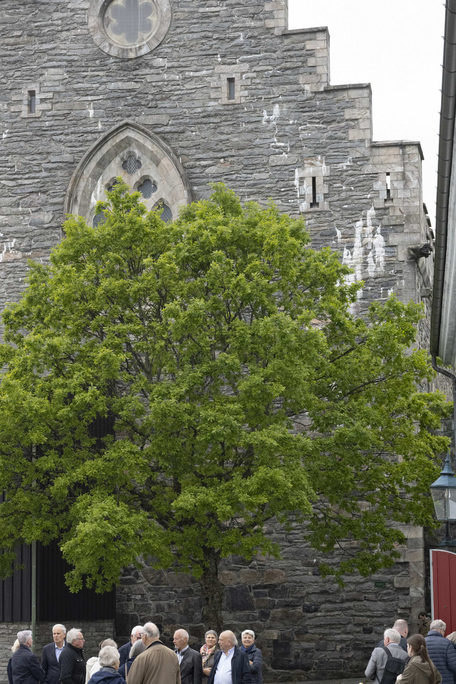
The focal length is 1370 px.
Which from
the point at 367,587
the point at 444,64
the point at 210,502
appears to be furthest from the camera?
the point at 367,587

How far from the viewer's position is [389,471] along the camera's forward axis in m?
25.7

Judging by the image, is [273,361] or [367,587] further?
[367,587]

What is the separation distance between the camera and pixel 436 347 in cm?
3280

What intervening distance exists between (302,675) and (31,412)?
9.19 m

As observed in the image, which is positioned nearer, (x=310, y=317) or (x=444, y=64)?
(x=444, y=64)

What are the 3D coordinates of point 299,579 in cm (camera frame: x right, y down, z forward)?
(151, 501, 2887)

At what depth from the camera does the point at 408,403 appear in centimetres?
2592

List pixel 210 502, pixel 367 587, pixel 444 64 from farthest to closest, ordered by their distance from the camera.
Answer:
pixel 367 587 > pixel 210 502 > pixel 444 64

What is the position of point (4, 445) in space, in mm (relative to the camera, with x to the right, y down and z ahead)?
(-3945, 1836, 24025)

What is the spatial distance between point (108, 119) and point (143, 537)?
1179 centimetres

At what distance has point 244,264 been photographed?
2501 centimetres

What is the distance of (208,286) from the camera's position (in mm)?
24341

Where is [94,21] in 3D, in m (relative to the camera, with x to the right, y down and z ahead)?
(-3.09, -7.44, 31.70)

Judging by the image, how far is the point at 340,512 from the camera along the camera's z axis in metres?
27.9

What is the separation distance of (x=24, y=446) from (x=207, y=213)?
5442 millimetres

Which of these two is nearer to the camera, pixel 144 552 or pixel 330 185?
pixel 144 552

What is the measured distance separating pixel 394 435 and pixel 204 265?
4953 millimetres

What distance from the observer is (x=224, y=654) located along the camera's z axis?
53.0 feet

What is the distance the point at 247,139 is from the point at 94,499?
35.1ft

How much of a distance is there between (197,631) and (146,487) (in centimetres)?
504

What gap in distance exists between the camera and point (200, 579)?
2642 cm

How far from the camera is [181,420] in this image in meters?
23.2
